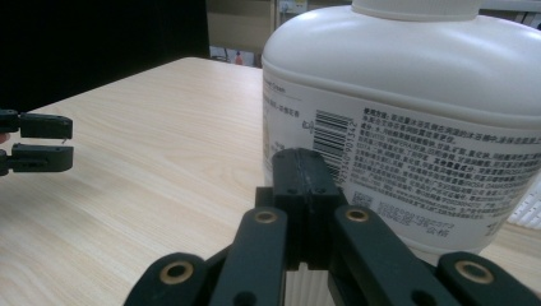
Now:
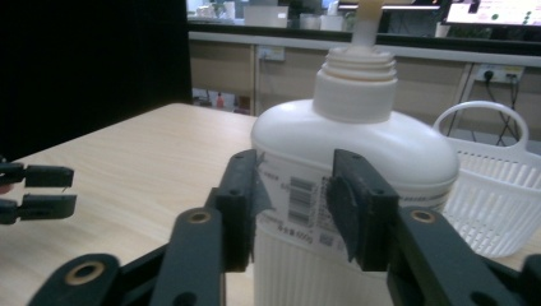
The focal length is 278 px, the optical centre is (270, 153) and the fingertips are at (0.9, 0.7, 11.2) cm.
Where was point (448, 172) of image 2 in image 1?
out of view
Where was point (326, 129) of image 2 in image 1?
[375, 35]
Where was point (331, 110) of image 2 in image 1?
[384, 3]
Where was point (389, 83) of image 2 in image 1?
out of view
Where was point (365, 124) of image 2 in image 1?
[440, 22]
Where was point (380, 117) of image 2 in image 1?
[464, 12]
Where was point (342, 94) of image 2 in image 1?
out of view
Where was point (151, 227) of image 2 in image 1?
[158, 183]
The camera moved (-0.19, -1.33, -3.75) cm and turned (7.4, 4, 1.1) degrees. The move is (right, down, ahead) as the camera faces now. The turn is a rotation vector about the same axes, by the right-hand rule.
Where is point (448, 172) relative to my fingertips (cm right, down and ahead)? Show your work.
Same point in image 1: out of view, so can't triangulate
Depth by eye ≈ 11.4 cm
Right of the camera = (x − centre x) × depth ÷ focal length = (448 − 270) × 11.4 ÷ 278 = 7.3 cm
Down from the camera = (y − centre y) × depth ÷ focal length = (172 − 153) × 11.4 ÷ 278 = 0.8 cm
From the fingertips = (right, down, depth) − fingertips = (7.3, 0.8, 11.4) − (0.9, 0.7, 11.2) = (6.4, 0.1, 0.2) cm
Between the fingers? no
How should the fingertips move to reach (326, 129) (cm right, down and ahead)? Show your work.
Same point in image 1: (375, 35)
Lens distortion: small
With the camera's turn undone = (375, 35) rotated by (-7.4, -4, -1.1) degrees = (347, 76)
Parallax in y = 76 − 129 = -53 px
Pixels from centre = 76 − 153 = -77 px
Depth = (focal length × move down − pixels from centre × move ahead) ÷ parallax = (278 × (-1.33) − (-77) × (-3.75)) ÷ (-53) = (-369.74 − 288.75) ÷ (-53) = -658.49 ÷ (-53) = 12.4 cm
Right of the camera = (x − centre x) × depth ÷ focal length = (326 − 270) × 12.4 ÷ 278 = 2.5 cm
Down from the camera = (y − centre y) × depth ÷ focal length = (129 − 153) × 12.4 ÷ 278 = -1.1 cm
From the fingertips = (right, down, depth) − fingertips = (2.5, -1.1, 12.4) − (0.9, 0.7, 11.2) = (1.6, -1.8, 1.2) cm
Between the fingers? no
